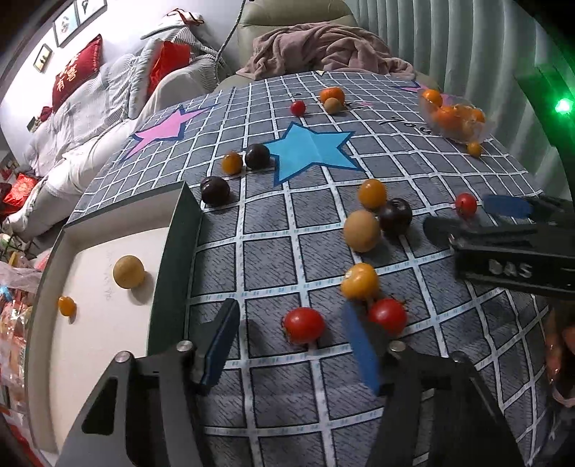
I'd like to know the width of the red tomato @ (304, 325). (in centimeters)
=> 2.1 cm
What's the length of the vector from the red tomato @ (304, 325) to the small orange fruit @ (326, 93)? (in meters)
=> It's about 0.317 m.
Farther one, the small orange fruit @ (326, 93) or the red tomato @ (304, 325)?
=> Farther: the small orange fruit
